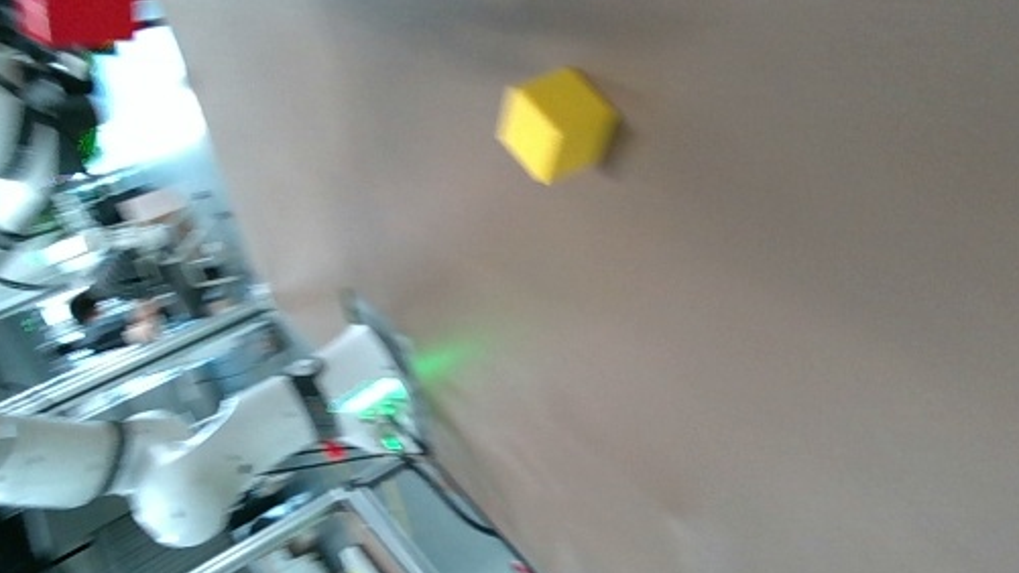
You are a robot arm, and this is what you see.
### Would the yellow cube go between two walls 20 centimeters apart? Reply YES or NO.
YES.

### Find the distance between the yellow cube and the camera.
49.6 centimeters.

